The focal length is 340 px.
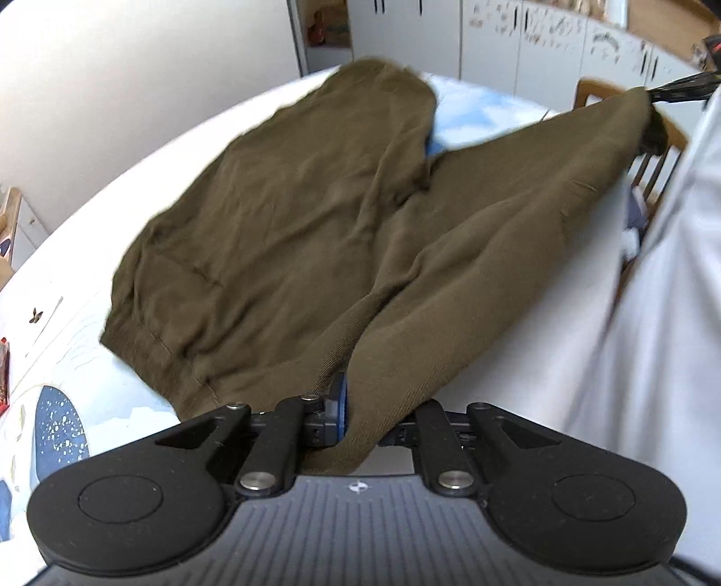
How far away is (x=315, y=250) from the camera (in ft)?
0.97

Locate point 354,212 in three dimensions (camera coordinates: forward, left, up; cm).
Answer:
(31.4, 0.3, 8.7)

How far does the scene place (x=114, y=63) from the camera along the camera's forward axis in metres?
0.71

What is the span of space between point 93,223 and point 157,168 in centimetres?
15.5

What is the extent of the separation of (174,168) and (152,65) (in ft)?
2.69

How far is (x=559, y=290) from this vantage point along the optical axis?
0.875 feet

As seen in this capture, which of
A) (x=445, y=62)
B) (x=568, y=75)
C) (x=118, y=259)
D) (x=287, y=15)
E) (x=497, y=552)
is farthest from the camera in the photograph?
(x=445, y=62)

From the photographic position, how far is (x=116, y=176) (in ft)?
3.22

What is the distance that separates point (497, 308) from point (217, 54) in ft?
4.66

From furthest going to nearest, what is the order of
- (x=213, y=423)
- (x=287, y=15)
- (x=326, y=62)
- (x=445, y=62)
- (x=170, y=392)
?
(x=326, y=62)
(x=445, y=62)
(x=287, y=15)
(x=170, y=392)
(x=213, y=423)

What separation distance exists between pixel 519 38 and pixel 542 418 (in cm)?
231.6

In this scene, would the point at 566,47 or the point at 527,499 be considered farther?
the point at 566,47

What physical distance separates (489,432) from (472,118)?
0.60 m

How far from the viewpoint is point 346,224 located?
0.31m

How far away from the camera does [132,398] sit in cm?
25.4

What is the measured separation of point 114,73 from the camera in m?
0.73

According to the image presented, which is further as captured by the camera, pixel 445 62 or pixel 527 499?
pixel 445 62

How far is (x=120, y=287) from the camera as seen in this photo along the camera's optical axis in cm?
29.9

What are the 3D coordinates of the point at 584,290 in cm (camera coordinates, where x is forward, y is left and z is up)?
(26.3, -20.9, 1.2)

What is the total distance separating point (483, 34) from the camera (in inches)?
62.39

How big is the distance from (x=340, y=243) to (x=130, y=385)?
0.24 m

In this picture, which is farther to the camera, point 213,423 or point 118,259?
point 118,259

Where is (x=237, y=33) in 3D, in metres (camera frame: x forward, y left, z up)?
(0.964, 0.478, 1.073)
